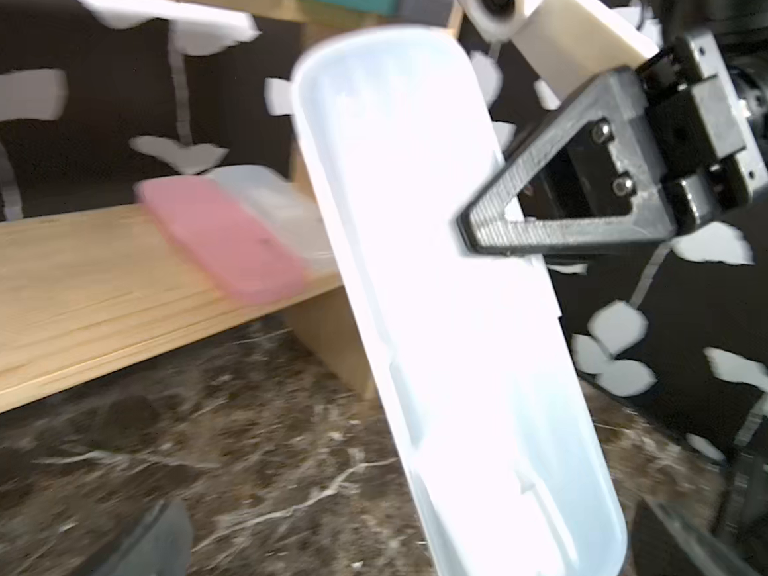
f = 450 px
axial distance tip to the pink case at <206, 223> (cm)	32
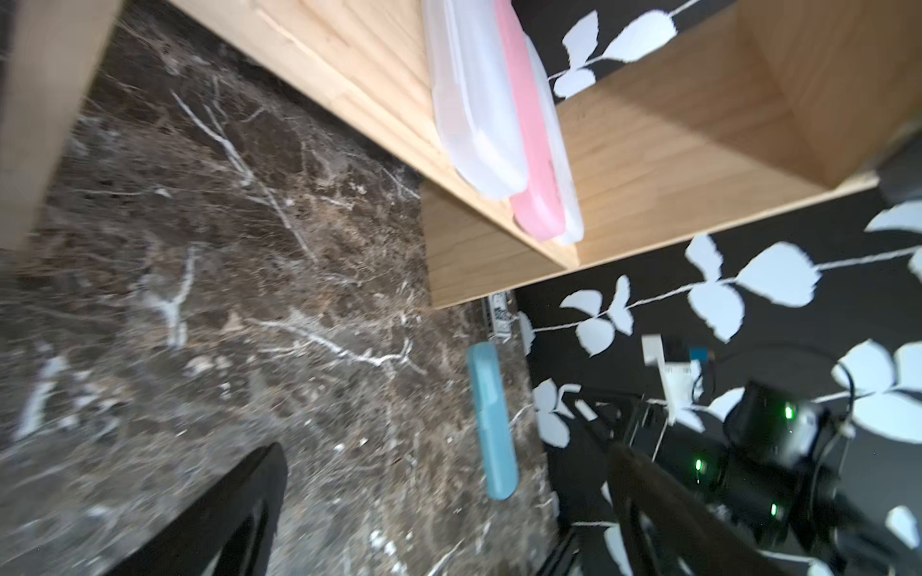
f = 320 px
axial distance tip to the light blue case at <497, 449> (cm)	27
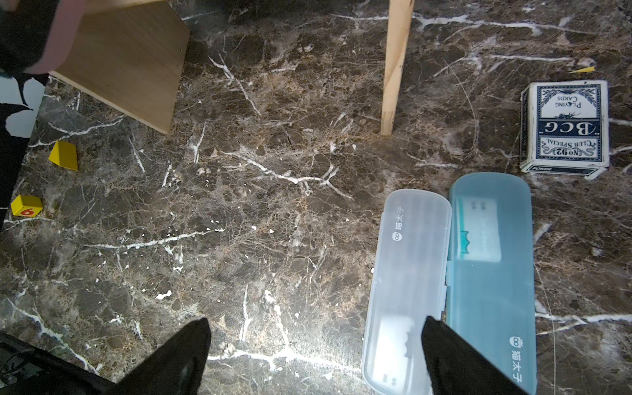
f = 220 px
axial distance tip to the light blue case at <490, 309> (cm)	10
